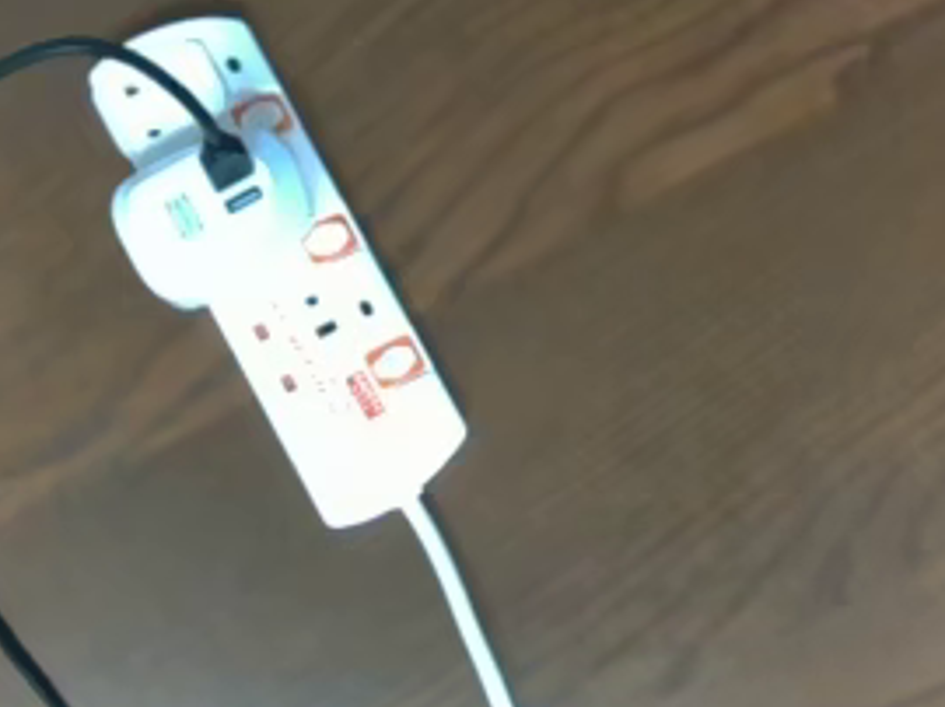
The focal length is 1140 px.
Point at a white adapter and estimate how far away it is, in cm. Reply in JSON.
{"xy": [250, 246], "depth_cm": 40.5}
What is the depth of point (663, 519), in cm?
45.5
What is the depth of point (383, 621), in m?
0.45
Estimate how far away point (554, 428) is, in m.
0.46
